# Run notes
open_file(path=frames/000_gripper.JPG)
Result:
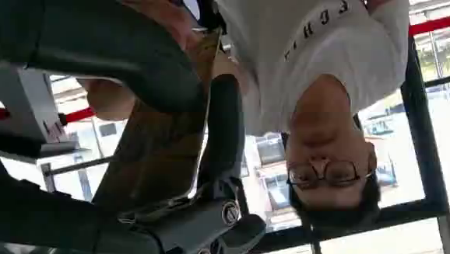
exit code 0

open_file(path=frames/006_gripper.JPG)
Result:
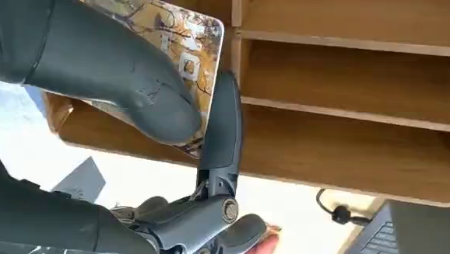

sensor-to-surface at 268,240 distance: 0.5 meters
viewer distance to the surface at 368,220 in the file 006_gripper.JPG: 0.4 meters
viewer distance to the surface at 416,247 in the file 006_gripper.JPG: 0.3 meters
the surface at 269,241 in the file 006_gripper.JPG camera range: 0.5 meters
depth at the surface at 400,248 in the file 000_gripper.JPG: 3.6 meters
